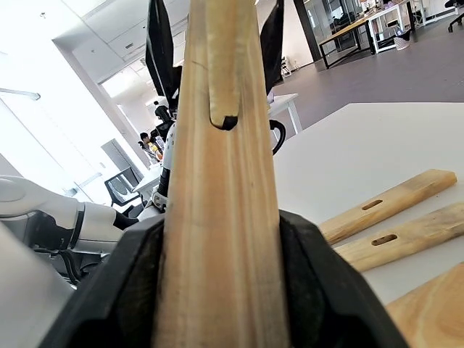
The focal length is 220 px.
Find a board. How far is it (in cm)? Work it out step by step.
Position in the image: (432, 181)
Endpoints: (383, 193), (394, 215)
Span in pixels = sqrt((394 - 383)**2 + (215 - 193)**2) = 25 px
Actual span ~ 4.0 cm
Distance from the camera = focal length * actual span / span in pixels = 220 * 4.0 / 25 = 35.2 cm
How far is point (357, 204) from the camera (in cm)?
39.2
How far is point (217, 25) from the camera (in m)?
0.069
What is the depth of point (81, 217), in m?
0.339
